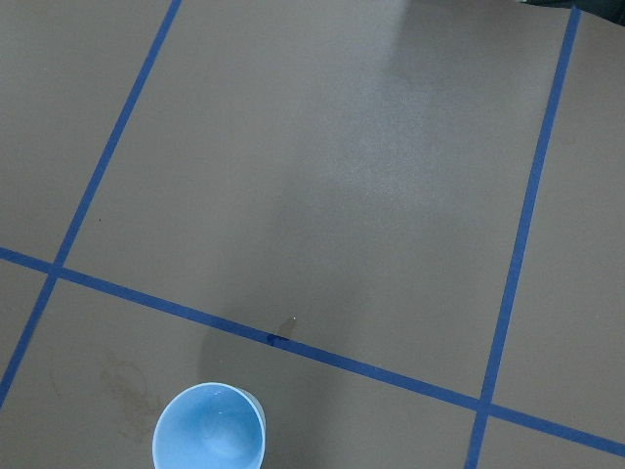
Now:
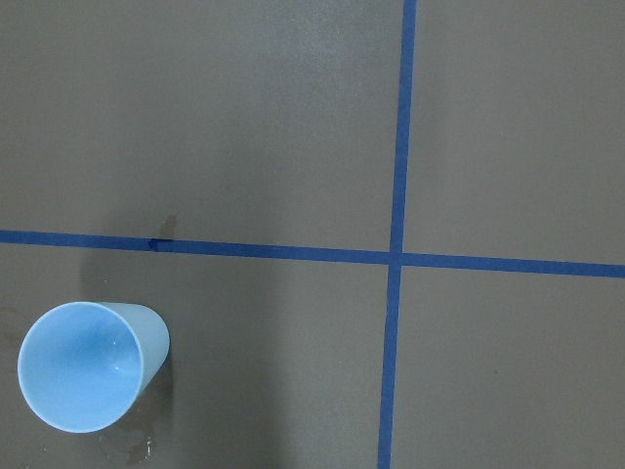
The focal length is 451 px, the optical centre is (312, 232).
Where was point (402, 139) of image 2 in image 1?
[508, 300]
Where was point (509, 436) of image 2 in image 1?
out of view
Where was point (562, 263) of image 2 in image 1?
out of view
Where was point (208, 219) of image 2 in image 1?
[323, 329]
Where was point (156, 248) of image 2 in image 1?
[272, 343]
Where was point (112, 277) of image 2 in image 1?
[227, 360]
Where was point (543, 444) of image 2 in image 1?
out of view
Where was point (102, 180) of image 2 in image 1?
[242, 273]
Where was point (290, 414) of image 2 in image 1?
out of view
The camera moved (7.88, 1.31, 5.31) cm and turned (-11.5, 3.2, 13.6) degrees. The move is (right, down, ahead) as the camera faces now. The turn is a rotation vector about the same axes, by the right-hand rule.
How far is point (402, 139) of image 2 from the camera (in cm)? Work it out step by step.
Same point in image 1: (508, 300)
Lens distortion: small
Without the rotation = (508, 300) rotated by (11.5, -3.2, -13.6) degrees = (478, 165)
Parallax in x = 478 - 402 = 76 px
Pixels from centre = 478 - 312 = 166 px
Depth = (focal length * move right - pixels from centre * move ahead) / parallax = (451 * 7.88 - 166 * 5.31) / 76 = (3553.88 - 881.46) / 76 = 2672.42 / 76 = 35.2 cm
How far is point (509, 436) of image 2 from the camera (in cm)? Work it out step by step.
Same point in image 1: out of view, so can't triangulate
Estimated depth ≈ 34.9 cm
